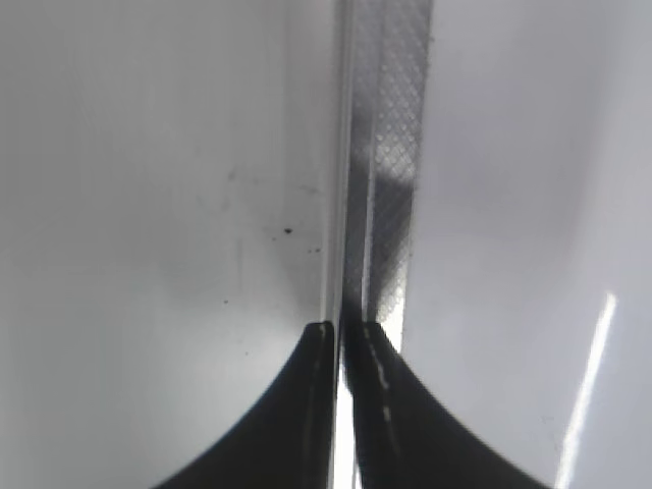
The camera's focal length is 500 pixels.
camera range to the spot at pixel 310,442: 7.1 cm
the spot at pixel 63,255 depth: 12.1 cm
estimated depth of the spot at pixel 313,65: 10.5 cm
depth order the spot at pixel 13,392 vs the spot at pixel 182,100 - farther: the spot at pixel 13,392
